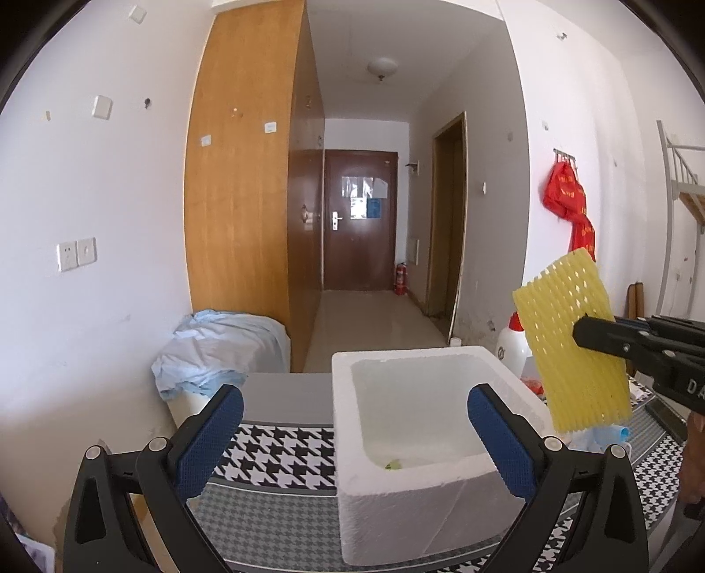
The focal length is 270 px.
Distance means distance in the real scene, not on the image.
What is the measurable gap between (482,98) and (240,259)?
6.507ft

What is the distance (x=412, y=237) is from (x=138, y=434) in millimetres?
3495

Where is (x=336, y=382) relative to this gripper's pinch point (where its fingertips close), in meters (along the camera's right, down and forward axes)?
(-0.015, 0.032, 0.102)

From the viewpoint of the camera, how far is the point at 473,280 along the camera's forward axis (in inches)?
74.90

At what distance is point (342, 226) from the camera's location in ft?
12.117

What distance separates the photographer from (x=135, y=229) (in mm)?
812

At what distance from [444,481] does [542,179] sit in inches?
63.77

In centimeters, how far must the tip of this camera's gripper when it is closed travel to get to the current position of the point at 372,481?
6.6

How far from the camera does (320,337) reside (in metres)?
2.427

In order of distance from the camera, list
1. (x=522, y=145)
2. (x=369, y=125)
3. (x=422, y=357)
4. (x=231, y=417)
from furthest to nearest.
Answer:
1. (x=369, y=125)
2. (x=522, y=145)
3. (x=422, y=357)
4. (x=231, y=417)

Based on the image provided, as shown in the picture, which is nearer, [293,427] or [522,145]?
[293,427]

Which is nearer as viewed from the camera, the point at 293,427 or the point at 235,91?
the point at 293,427

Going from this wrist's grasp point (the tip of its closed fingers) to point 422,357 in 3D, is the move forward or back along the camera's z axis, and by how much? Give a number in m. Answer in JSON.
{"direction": "forward", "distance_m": 0.150}

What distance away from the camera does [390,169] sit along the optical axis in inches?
136.68

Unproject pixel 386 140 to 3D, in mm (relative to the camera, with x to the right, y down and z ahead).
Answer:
(457, -2373, 3338)

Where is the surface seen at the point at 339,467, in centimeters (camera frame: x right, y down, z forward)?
(-0.9, 9.6, 14.2)

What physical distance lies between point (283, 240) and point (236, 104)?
81.8cm

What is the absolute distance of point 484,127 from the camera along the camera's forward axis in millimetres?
1456

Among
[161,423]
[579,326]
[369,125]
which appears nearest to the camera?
[579,326]

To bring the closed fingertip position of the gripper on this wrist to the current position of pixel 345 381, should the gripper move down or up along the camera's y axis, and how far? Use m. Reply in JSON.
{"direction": "down", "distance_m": 0.031}

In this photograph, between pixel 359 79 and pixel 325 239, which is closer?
pixel 359 79

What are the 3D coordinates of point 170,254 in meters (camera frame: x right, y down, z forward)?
(-0.914, -0.258, 1.103)

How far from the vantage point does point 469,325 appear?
6.500 ft

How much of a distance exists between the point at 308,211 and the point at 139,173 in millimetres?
1494

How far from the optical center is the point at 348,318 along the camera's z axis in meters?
2.939

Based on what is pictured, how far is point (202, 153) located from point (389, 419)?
1491 millimetres

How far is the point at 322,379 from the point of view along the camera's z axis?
0.521 metres
